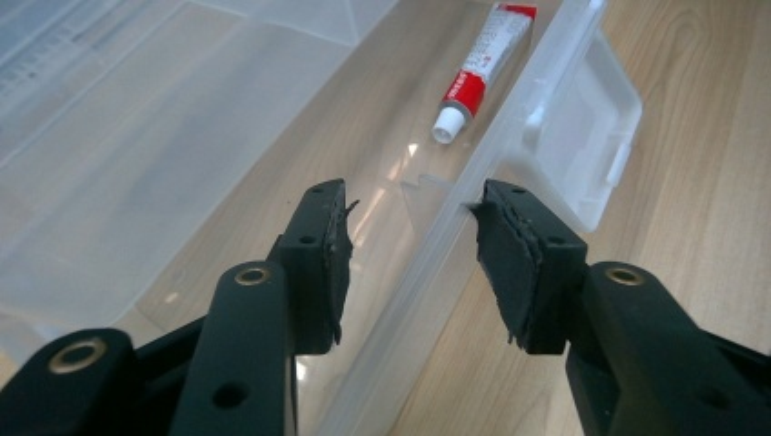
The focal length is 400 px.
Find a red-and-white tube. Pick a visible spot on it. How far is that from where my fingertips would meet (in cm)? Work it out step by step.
Where the fingertips would meet: pixel (421, 240), depth ≈ 11.2 cm
Red-and-white tube: pixel (510, 19), depth ≈ 25.5 cm
Forward = object depth - fingertip depth = 25.5 - 11.2 = 14.3 cm
Right of the fingertips ≈ 7.2 cm
Down from the fingertips ≈ -13.6 cm
Straight-line distance = √(forward² + right² + down²) = √(14.3² + 7.2² + (-13.6)²) = 21.0 cm
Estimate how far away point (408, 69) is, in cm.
27.7
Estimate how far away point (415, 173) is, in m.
0.233
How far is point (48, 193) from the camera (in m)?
0.282
